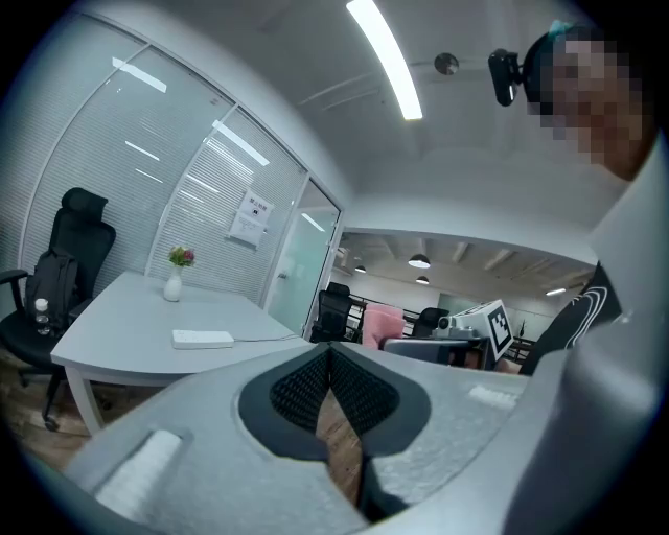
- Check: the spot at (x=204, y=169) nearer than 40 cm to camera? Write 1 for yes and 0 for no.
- 0
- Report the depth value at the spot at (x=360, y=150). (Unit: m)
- That's 2.588 m.
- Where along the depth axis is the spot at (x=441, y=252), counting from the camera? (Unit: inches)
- Looks like 181.9 in.
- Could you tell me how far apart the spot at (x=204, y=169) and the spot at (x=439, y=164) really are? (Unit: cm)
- It comes to 324.7 cm.
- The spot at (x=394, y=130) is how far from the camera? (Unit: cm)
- About 195.1 cm.
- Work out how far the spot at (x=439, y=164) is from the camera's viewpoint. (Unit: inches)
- Roughly 83.4 in from the viewpoint.
